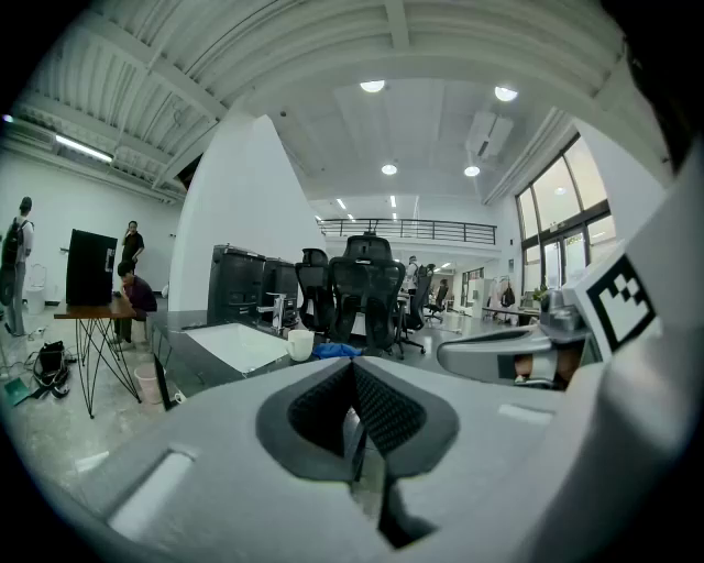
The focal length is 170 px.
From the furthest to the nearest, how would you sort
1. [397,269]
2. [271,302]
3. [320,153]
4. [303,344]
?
[320,153]
[271,302]
[397,269]
[303,344]

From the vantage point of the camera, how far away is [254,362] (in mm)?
655

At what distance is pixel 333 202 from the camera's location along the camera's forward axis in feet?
21.40

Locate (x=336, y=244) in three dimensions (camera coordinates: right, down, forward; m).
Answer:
(-0.611, -1.341, 6.333)

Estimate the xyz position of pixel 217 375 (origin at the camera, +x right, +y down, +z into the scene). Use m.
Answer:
(-0.320, 0.230, 0.298)

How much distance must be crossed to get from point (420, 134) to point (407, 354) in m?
5.94

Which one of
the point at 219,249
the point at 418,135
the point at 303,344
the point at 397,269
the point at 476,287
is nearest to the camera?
the point at 303,344

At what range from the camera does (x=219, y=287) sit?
1.34m

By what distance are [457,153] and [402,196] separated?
2.54 meters

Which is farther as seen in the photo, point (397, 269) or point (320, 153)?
point (320, 153)

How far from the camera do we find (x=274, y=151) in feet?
7.84

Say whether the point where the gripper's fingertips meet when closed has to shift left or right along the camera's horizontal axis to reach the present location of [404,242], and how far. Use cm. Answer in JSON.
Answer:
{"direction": "right", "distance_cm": 208.9}

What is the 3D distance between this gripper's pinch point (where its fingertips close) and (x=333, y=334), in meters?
1.17

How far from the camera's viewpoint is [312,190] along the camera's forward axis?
6.45 metres

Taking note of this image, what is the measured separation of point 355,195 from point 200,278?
21.156ft

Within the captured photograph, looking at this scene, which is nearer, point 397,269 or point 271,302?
point 397,269

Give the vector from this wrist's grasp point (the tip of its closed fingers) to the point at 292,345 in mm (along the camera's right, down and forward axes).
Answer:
(-183, 142, 341)

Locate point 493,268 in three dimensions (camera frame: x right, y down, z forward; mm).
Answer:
(5840, -425, 5633)

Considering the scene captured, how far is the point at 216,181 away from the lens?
112.2 cm

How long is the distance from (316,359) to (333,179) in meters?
7.08

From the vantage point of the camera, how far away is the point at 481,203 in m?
5.73

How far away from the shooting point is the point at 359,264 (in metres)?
1.06

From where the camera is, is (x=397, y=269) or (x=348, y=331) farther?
(x=348, y=331)

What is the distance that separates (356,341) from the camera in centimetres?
113.3

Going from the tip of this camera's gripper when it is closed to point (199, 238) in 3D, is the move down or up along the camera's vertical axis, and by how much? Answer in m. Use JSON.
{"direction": "up", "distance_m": 0.382}

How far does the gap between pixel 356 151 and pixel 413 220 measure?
3386 mm

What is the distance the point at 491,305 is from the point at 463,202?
4302mm
